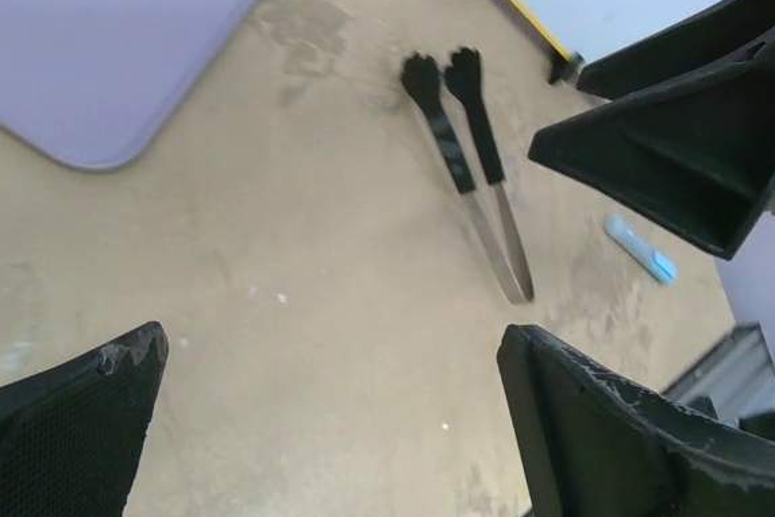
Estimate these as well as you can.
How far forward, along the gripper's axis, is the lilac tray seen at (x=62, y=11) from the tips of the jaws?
25.0 cm
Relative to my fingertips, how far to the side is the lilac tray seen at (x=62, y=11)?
17.9 cm left
